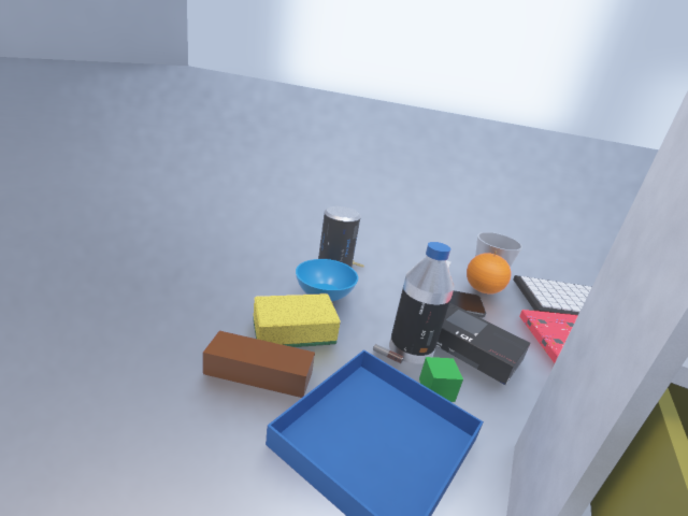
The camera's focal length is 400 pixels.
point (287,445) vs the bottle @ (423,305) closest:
Point (287,445).
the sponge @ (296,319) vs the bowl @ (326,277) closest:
The sponge.
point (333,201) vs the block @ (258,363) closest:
The block @ (258,363).
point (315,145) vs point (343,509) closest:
Point (343,509).
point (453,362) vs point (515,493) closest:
Point (515,493).
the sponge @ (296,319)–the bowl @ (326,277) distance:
7 inches.
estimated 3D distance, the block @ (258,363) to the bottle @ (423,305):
9 inches.
